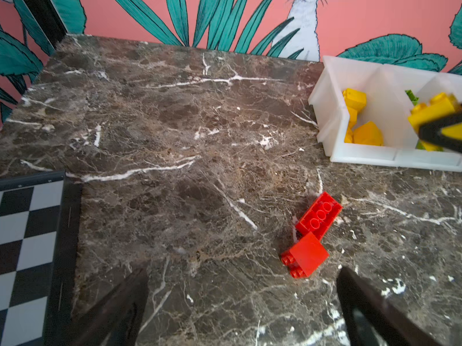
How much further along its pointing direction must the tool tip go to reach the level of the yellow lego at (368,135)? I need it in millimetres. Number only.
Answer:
253
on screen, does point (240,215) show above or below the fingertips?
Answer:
Above.
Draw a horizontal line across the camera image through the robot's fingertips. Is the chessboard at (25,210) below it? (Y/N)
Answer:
N.
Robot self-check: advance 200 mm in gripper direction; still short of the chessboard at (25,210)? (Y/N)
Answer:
N.
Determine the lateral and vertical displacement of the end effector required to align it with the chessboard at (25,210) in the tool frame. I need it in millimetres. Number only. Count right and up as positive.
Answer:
(-221, -39)
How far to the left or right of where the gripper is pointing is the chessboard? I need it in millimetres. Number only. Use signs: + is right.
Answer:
-221
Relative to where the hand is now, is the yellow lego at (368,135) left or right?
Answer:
right
